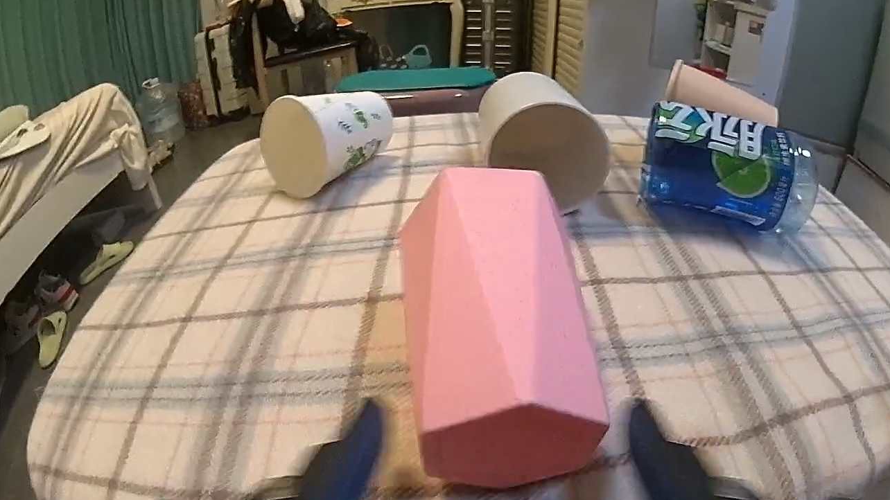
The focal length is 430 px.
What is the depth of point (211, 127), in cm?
205.9
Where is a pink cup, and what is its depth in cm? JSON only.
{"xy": [499, 320], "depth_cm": 10.3}
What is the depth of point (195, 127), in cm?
207.1
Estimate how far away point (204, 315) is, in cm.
17.3
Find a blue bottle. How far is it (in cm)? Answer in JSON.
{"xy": [724, 171], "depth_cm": 21.2}
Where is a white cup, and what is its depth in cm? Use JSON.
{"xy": [544, 137], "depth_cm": 21.6}
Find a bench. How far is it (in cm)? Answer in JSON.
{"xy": [229, 306], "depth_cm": 17.9}
